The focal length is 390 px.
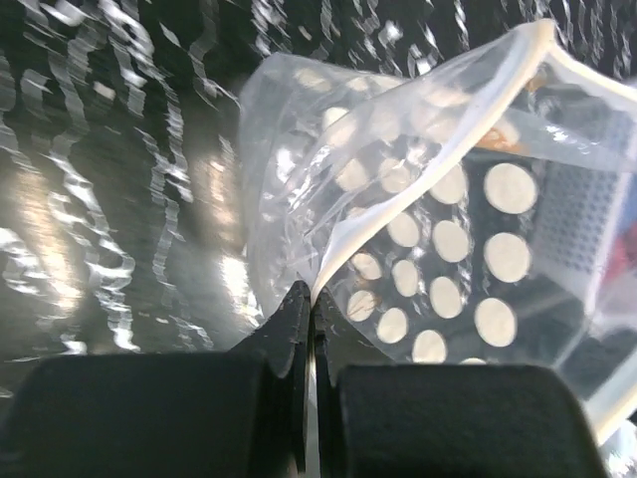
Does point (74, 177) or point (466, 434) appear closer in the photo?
point (466, 434)

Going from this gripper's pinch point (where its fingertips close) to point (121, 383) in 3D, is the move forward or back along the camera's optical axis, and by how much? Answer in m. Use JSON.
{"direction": "back", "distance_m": 0.116}

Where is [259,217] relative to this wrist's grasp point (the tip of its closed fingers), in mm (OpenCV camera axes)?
(-47, -40, 167)

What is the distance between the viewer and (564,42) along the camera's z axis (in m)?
0.42

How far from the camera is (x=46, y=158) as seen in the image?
0.26m

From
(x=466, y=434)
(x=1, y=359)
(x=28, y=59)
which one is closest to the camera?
(x=466, y=434)

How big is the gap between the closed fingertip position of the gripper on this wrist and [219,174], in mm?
190

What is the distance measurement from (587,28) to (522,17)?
10.4 cm

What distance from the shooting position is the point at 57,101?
0.828 ft

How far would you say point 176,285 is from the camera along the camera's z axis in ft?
1.03

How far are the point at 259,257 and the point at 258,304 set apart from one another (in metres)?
0.05

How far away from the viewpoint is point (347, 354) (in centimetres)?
8.6

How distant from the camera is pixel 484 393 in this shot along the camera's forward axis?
0.111 ft

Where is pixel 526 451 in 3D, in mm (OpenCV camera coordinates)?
(17, 17, 31)

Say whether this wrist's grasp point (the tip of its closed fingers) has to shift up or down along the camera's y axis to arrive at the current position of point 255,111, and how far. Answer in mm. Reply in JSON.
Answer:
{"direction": "up", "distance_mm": 123}

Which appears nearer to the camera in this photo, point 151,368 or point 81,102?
point 151,368

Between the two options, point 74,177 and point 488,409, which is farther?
point 74,177

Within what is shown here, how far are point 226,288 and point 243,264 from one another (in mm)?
25

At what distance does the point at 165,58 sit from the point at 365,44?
16.4 cm

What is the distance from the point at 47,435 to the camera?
0.03 metres

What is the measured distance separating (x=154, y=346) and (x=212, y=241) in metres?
0.10

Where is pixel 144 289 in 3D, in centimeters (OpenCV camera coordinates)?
(-13.8, 3.7, 30.3)

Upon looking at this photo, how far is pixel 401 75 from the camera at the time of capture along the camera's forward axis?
0.35 meters

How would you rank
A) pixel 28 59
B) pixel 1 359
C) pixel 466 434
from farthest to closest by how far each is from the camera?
1. pixel 1 359
2. pixel 28 59
3. pixel 466 434

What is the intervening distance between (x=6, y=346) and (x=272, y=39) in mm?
298

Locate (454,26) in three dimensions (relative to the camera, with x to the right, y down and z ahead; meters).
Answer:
(0.126, -0.203, 0.361)

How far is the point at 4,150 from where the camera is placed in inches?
9.75
